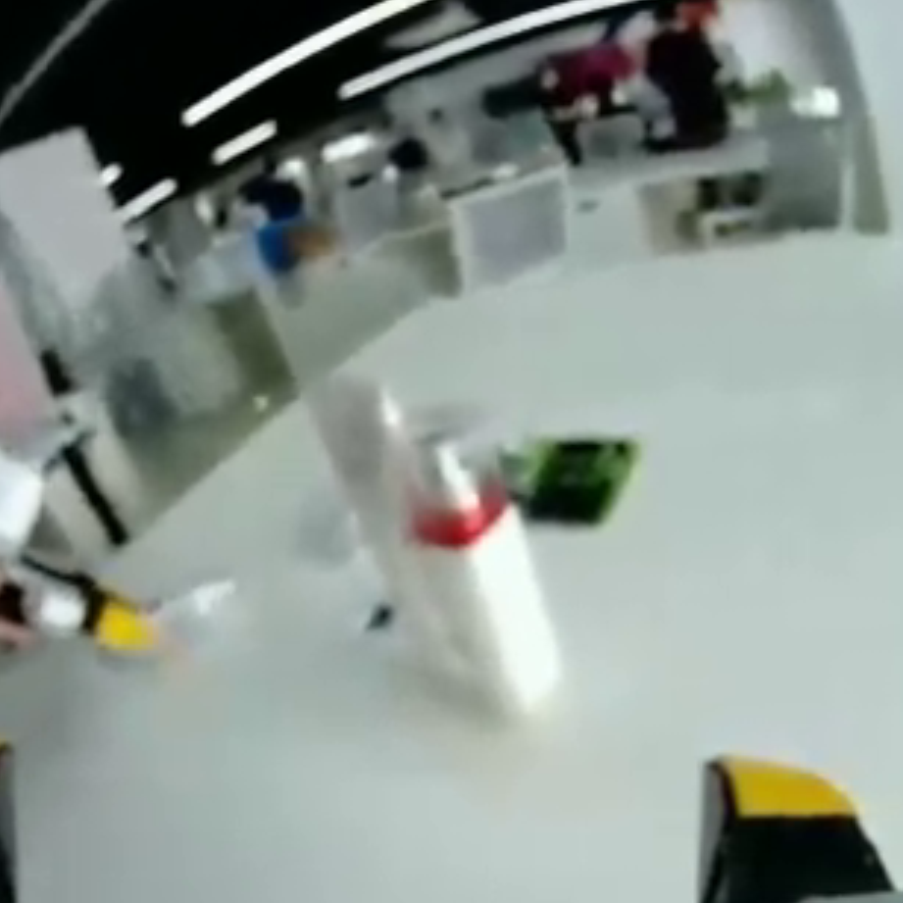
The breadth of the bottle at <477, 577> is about 0.05 metres.
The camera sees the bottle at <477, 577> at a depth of 0.26 metres.
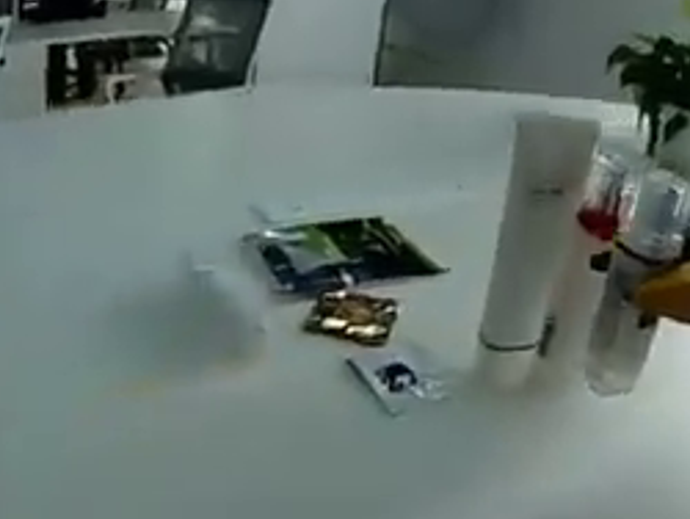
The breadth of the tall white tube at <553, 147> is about 0.04 metres.
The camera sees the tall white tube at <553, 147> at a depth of 0.31 metres.
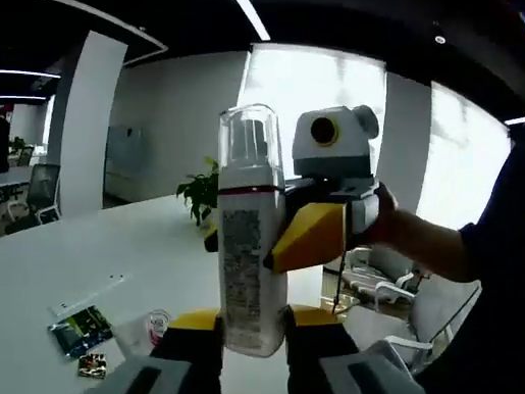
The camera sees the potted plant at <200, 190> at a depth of 1.05 metres.
